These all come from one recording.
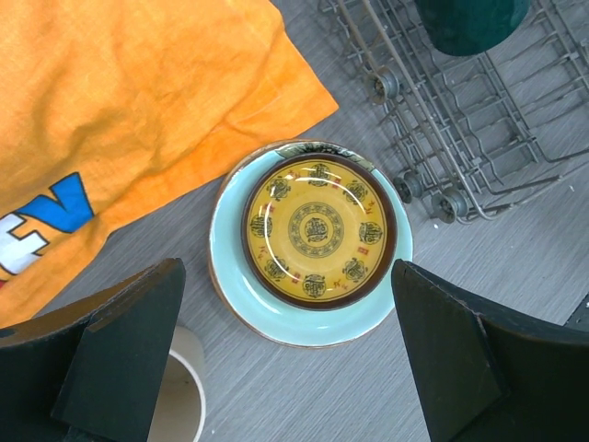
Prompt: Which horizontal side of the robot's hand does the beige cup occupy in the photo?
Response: Left

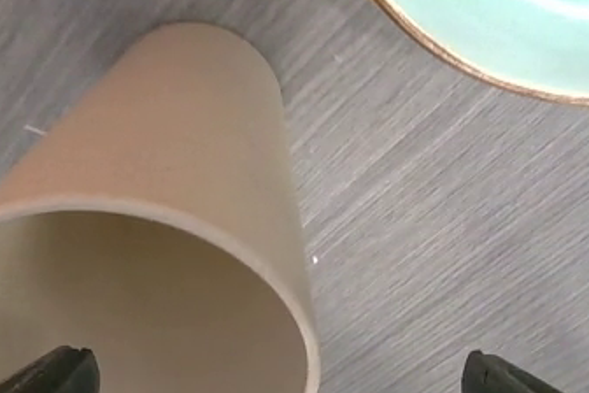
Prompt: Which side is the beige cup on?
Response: Left

